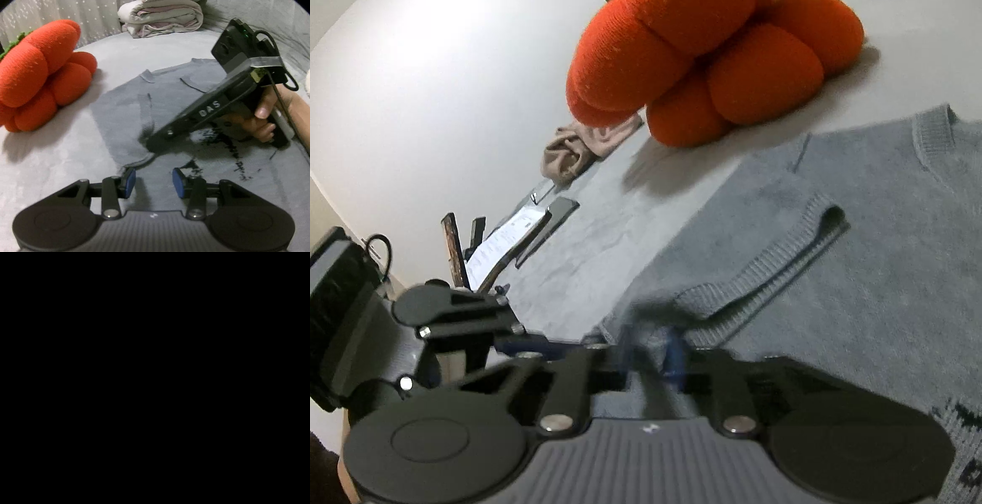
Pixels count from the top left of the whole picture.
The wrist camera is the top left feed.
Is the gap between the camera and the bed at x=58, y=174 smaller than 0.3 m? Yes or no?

yes

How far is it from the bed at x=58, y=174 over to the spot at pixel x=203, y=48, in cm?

58.4 cm

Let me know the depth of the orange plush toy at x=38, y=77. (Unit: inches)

7.6 in

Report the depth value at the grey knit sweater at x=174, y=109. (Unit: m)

0.240 m

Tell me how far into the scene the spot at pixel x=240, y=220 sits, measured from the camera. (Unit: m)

0.048 m

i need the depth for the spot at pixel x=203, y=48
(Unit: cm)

45.7 cm

